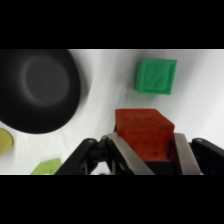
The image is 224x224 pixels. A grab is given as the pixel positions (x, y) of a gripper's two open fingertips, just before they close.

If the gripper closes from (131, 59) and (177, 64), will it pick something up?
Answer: Yes

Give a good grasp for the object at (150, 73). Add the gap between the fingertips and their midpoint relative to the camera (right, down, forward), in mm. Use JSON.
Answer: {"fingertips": [[146, 98], [155, 53]], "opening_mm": 81, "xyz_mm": [72, -69, 228]}

